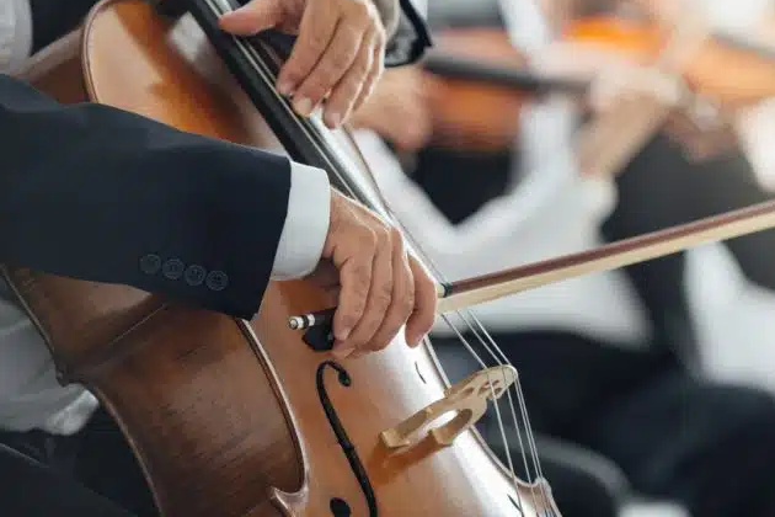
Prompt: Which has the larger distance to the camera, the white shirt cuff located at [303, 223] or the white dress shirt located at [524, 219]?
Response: The white dress shirt

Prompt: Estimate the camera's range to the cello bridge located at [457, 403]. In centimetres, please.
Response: 131.2 cm

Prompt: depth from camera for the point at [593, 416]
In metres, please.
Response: 2.511 m

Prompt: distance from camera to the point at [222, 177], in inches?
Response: 48.7 in

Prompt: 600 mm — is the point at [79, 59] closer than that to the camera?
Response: No

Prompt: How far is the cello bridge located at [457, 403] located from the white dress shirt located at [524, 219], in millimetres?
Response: 1195 mm

